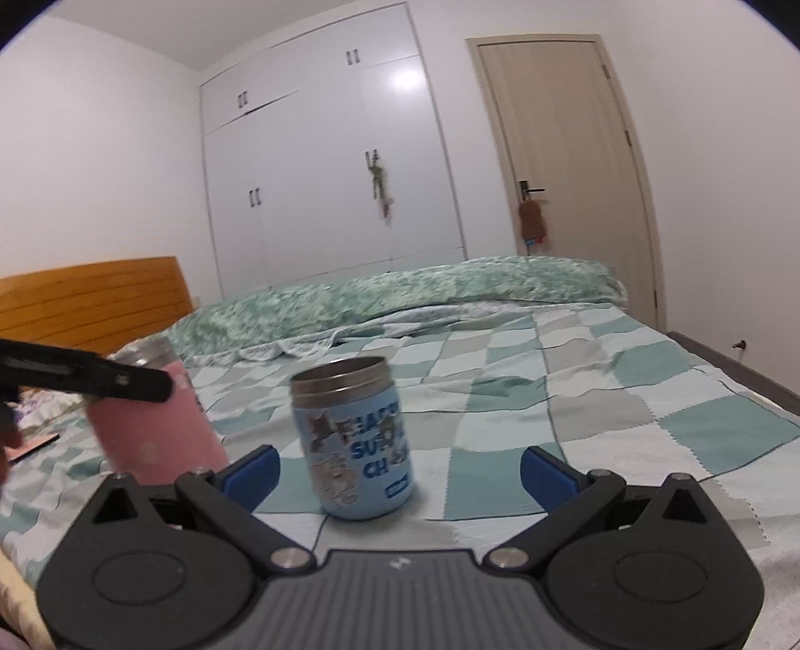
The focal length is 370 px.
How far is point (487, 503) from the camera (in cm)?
25.1
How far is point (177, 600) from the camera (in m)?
0.040
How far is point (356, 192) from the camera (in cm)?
209.3
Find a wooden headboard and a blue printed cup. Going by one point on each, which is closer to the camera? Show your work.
Wooden headboard: pixel (95, 295), depth ≈ 132.5 cm
Blue printed cup: pixel (358, 445), depth ≈ 24.4 cm
Comparison: 24.4 < 132.5
Answer: blue printed cup
